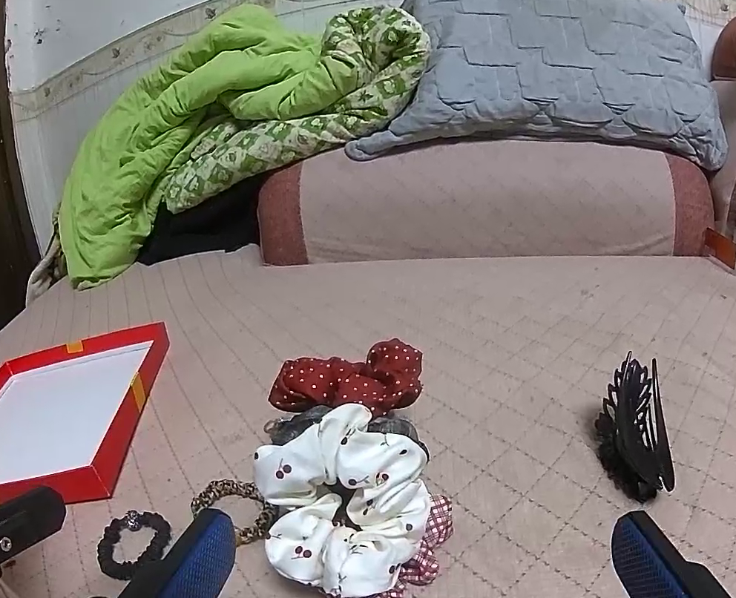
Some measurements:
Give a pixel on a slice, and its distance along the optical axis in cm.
The camera can't see the slice from here.

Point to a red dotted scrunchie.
352,378

